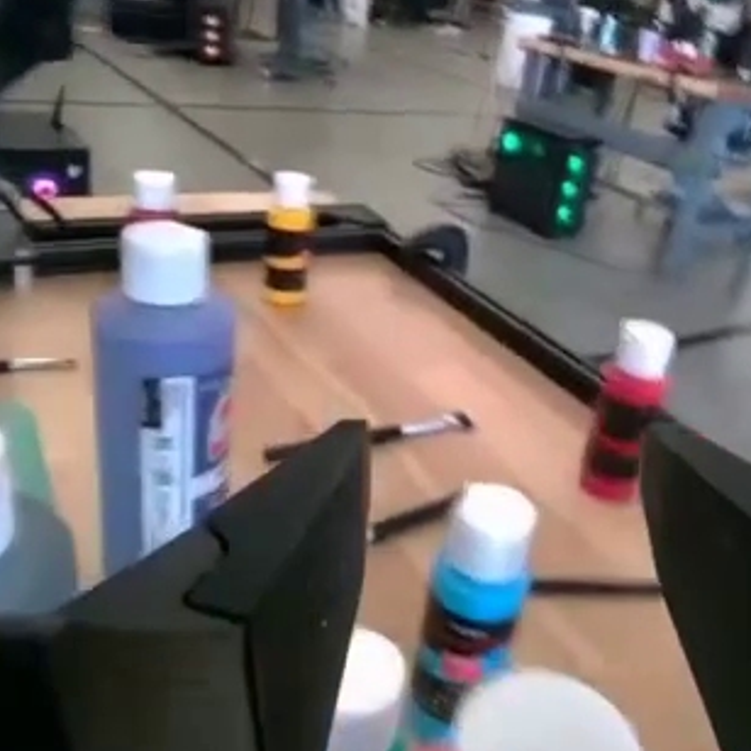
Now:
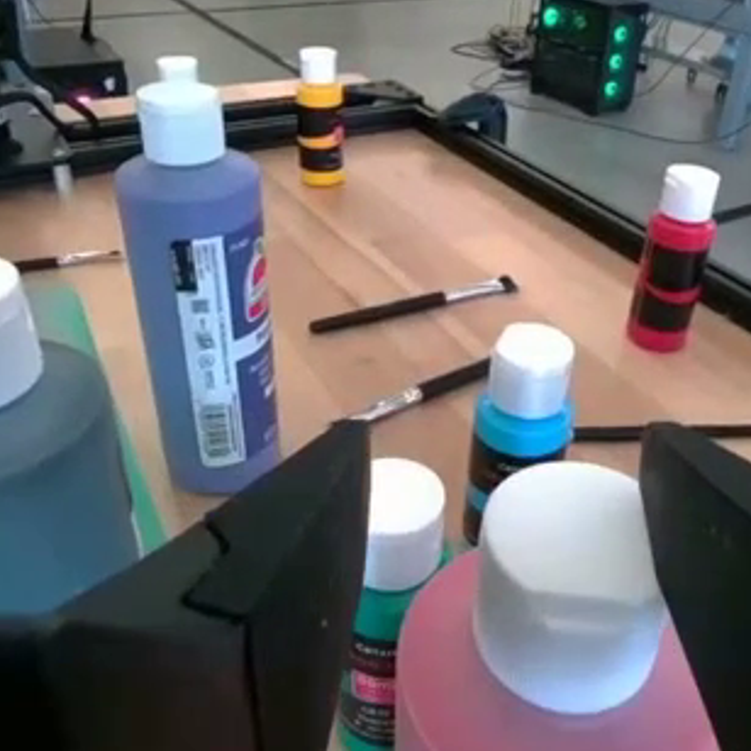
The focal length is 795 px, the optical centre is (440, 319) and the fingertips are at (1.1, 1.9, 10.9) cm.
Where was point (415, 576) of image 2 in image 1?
out of view
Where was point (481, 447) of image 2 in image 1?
[438, 607]
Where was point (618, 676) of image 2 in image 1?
out of view
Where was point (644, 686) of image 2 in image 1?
out of view
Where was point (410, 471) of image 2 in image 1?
[373, 645]
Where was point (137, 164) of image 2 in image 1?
[116, 299]
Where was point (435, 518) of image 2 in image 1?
[393, 697]
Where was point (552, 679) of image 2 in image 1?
out of view
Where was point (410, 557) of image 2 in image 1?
[367, 736]
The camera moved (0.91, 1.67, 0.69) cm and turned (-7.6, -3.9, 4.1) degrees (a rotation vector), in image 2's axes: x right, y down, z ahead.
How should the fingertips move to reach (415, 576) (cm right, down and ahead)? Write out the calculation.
In image 1: out of view, so can't triangulate
Depth by eye ≈ 19.4 cm
Right of the camera = (x − centre x) × depth / focal length = (415 − 440) × 19.4 / 795 = -0.6 cm
Down from the camera = (y − centre y) × depth / focal length = (576 − 319) × 19.4 / 795 = 6.3 cm
From the fingertips = (right, down, depth) − fingertips = (-0.6, 6.3, 19.4) − (1.1, 1.9, 10.9) = (-1.7, 4.4, 8.5) cm
Between the fingers? no
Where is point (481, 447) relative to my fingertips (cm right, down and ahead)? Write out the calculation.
In image 1: (438, 607)
Lens distortion: small
Without the rotation = (438, 607) rotated by (7.6, 3.9, -4.1) degrees = (507, 491)
Parallax in y = 491 − 447 = 44 px
Pixels from centre = 491 − 319 = 172 px
Depth = (focal length × move down − pixels from centre × move ahead) / parallax = (795 × 1.67 − 172 × 0.69) / 44 = (1327.65 − 118.68) / 44 = 1208.97 / 44 = 27.5 cm
Right of the camera = (x − centre x) × depth / focal length = (481 − 440) × 27.5 / 795 = 1.4 cm
Down from the camera = (y − centre y) × depth / focal length = (447 − 319) × 27.5 / 795 = 4.4 cm
From the fingertips = (right, down, depth) − fingertips = (1.4, 4.4, 27.5) − (1.1, 1.9, 10.9) = (0.3, 2.5, 16.6) cm
Between the fingers? no
